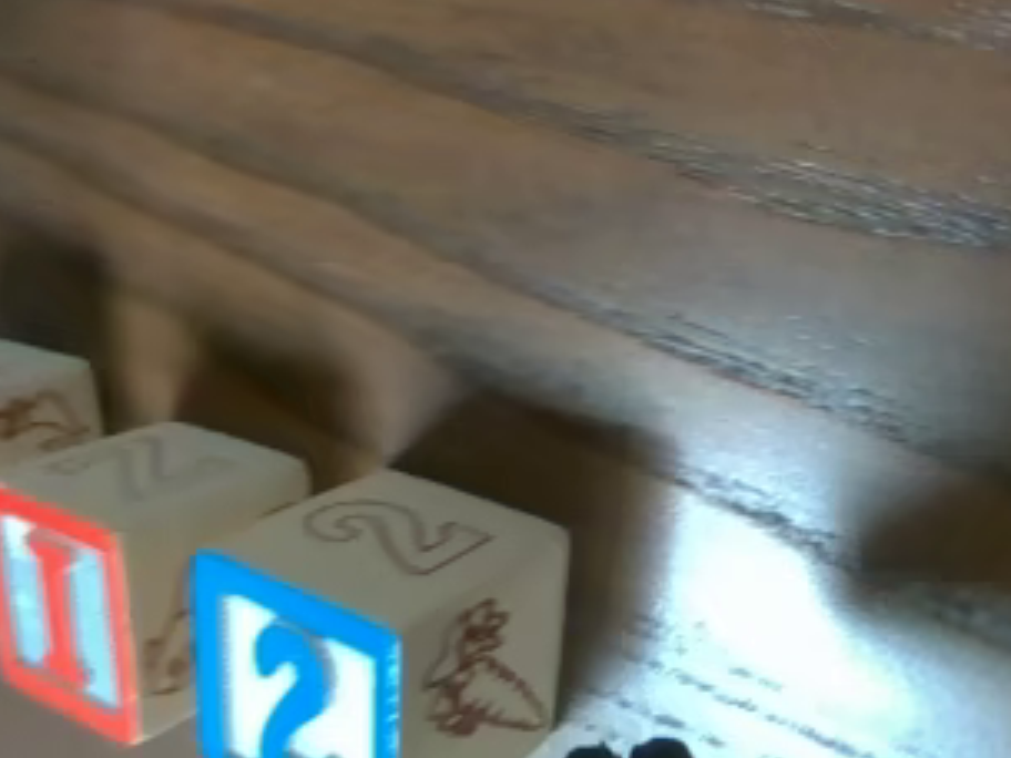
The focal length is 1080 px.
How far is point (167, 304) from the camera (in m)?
0.15
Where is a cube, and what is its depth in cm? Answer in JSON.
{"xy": [101, 513], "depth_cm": 12.6}
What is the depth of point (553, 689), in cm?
13.1
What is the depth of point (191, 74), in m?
0.14
